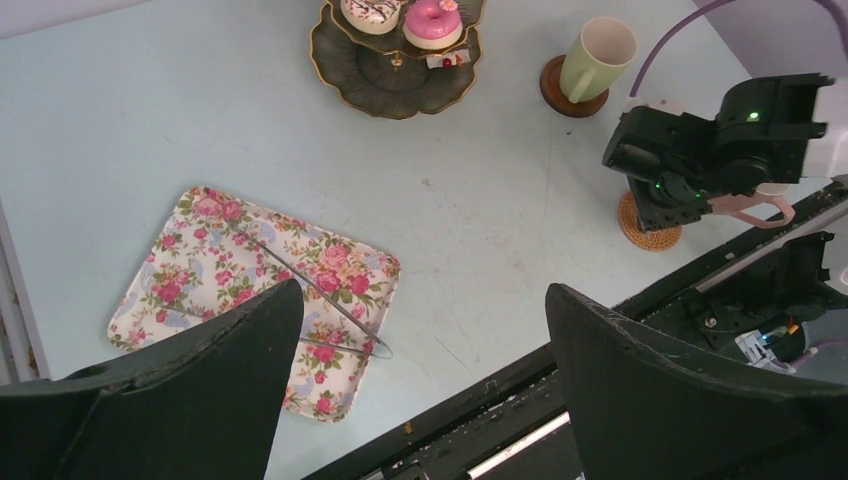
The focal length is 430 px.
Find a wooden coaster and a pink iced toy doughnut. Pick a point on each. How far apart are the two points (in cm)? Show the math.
Wooden coaster: pixel (584, 109), depth: about 65.5 cm
Pink iced toy doughnut: pixel (434, 22), depth: about 49.2 cm
Difference in the image plane: about 23.8 cm
Depth difference = 65.5 - 49.2 = 16.3 cm
Distance = sqrt(difference in the image plane^2 + depth difference^2) = sqrt(23.8^2 + 16.3^2) = 28.8 cm
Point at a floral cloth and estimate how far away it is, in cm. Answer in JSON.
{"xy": [207, 269], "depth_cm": 53.3}
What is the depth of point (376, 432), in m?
0.50
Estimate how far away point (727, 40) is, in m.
0.77
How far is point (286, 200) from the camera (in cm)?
57.2
